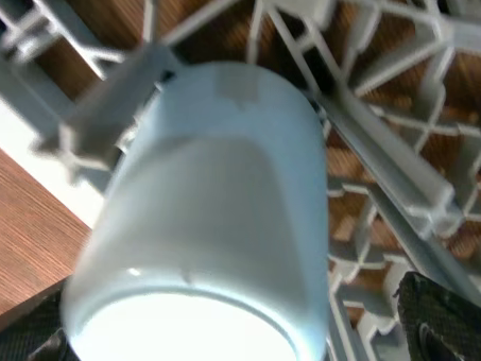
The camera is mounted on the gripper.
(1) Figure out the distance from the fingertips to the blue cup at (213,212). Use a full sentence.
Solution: The Euclidean distance from the gripper fingertips to the blue cup at (213,212) is 0.03 m.
